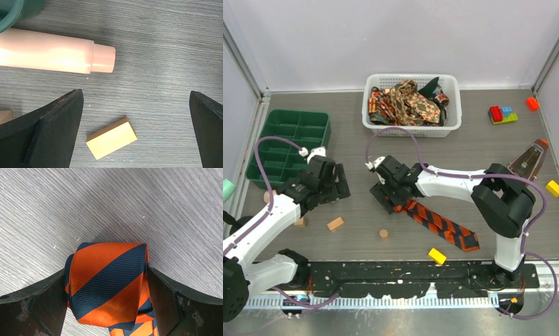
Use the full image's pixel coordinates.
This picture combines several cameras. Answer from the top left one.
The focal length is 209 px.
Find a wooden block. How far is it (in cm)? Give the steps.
Position in the image: (111, 137)
Edges: (89, 149), (131, 127)
Span in pixels = √((131 − 89)² + (149 − 127)²) = 47 px
True span ≈ 5.1 cm
Distance from the camera = focal length × true span ÷ span in pixels = 209 × 5.1 ÷ 47 = 22.7 cm
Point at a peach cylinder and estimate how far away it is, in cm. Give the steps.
Position in the image: (30, 51)
Edges: (22, 68), (26, 30)
Span in pixels = √((26 − 22)² + (68 − 30)²) = 38 px
True span ≈ 3.2 cm
Distance from the camera = focal length × true span ÷ span in pixels = 209 × 3.2 ÷ 38 = 17.6 cm
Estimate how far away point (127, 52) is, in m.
0.216
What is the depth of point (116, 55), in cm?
21.5
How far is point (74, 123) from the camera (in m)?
0.134
